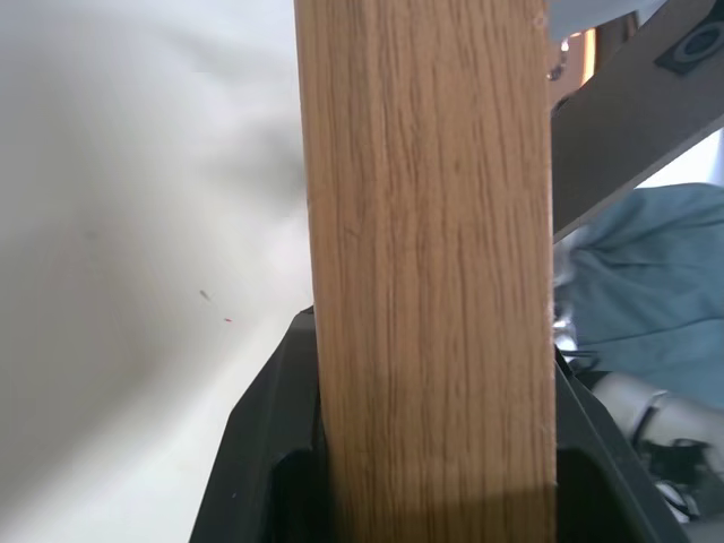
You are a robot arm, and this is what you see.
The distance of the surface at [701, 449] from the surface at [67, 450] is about 13.7 inches.
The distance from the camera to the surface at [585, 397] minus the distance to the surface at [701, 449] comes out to -8.4 inches.
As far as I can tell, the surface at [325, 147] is 2.4 inches from the camera.
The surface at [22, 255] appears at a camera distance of 6.0 inches.
